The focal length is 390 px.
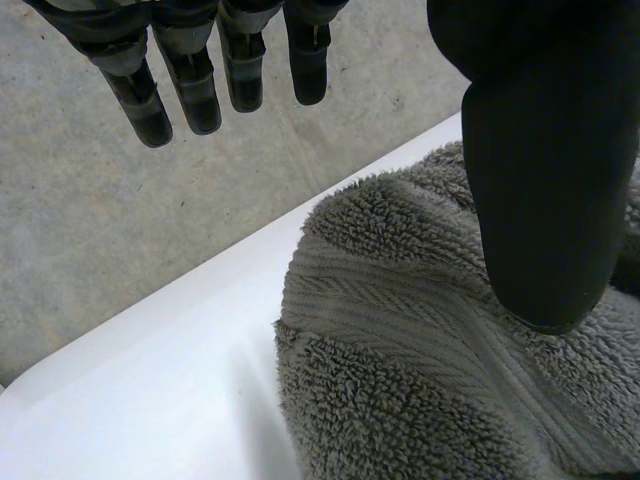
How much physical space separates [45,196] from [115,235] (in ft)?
0.339

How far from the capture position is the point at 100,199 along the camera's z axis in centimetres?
57.3

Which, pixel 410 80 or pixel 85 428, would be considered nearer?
pixel 85 428

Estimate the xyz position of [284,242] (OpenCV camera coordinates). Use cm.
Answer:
(-5.4, -0.1, 58.6)

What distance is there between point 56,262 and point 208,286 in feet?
0.747

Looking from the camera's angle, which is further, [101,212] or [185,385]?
[101,212]

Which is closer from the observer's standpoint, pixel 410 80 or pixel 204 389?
pixel 204 389

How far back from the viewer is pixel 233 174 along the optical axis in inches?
25.03

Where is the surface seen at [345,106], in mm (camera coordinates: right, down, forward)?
(43, -238, 681)

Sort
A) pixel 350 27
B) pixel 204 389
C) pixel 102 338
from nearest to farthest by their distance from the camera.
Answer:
pixel 204 389 → pixel 102 338 → pixel 350 27

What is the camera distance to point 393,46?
2.264 feet

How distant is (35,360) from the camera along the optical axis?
1.918ft

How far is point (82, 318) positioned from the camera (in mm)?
598

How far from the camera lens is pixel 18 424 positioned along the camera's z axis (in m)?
0.437

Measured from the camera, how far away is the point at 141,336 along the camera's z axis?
1.681 feet

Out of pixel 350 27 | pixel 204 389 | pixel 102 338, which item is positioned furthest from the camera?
pixel 350 27

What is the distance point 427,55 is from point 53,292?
73.9 centimetres

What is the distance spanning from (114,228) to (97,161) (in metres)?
0.100

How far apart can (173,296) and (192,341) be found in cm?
14.5

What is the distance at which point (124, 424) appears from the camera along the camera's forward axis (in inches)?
14.44

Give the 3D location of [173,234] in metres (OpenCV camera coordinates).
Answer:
(-0.234, -0.014, 0.621)

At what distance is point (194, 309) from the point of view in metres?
0.523

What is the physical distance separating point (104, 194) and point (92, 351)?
22.4 cm
